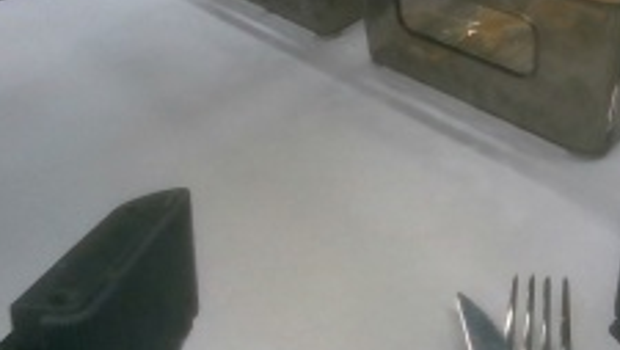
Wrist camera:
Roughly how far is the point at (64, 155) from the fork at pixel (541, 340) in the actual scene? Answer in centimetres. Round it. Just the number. 26
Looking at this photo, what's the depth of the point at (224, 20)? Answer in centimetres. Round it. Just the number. 43
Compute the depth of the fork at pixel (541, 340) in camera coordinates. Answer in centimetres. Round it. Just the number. 20
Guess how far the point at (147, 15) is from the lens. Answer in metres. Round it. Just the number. 0.45
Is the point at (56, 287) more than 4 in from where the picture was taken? No
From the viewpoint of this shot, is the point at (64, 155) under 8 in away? No
